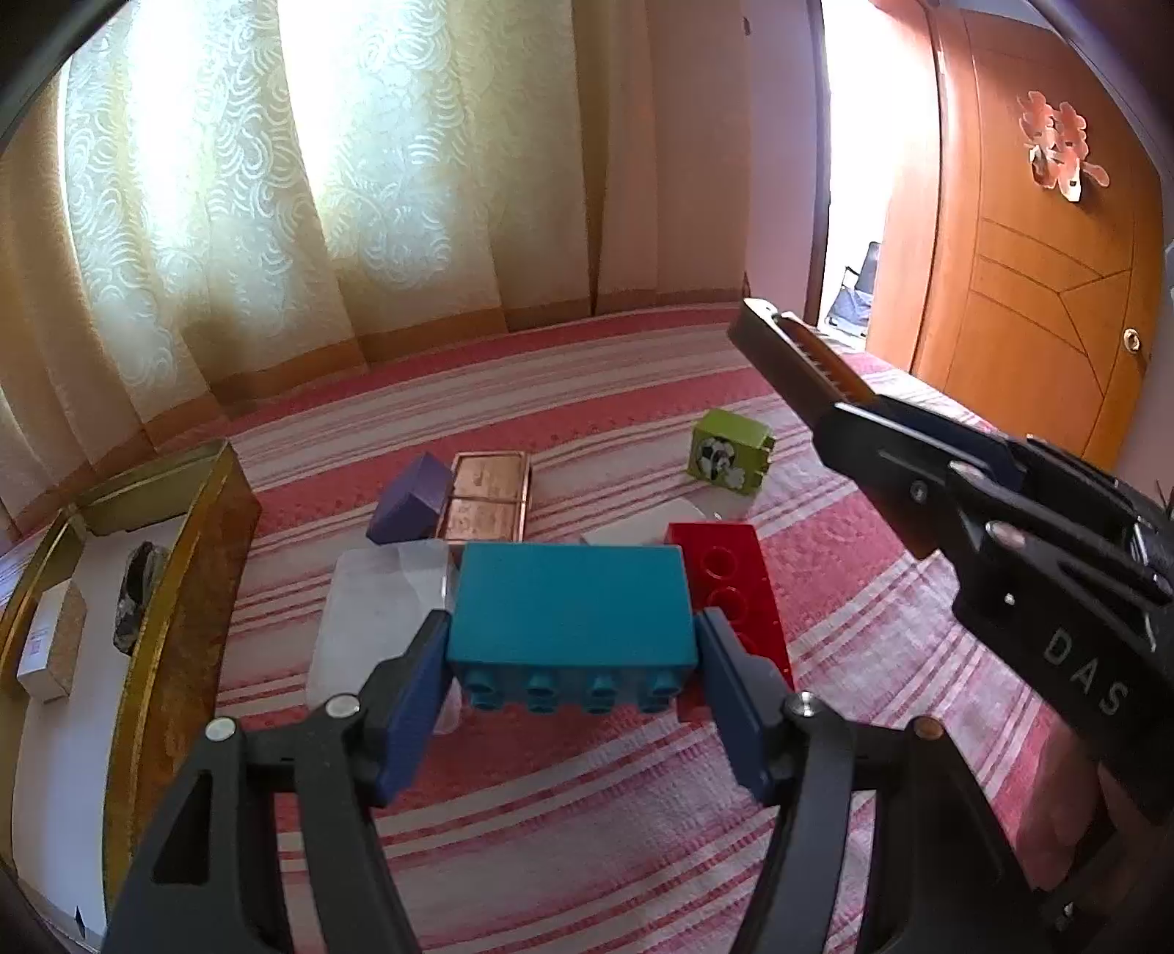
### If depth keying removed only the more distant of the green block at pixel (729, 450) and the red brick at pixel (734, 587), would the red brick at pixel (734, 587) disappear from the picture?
No.

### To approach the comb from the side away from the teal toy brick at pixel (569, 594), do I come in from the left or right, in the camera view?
Right.

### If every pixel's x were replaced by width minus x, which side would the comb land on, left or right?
Left.

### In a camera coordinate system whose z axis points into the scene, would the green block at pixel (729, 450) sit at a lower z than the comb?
No.

